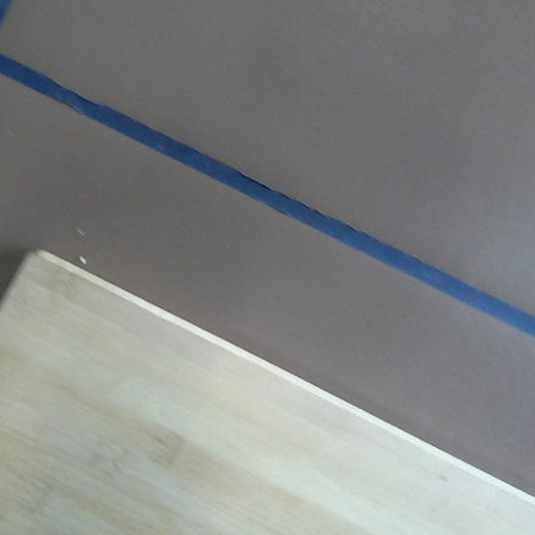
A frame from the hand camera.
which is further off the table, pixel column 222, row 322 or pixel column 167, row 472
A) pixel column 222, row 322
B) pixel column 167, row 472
B

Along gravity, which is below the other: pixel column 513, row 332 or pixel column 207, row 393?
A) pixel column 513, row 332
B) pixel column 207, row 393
A

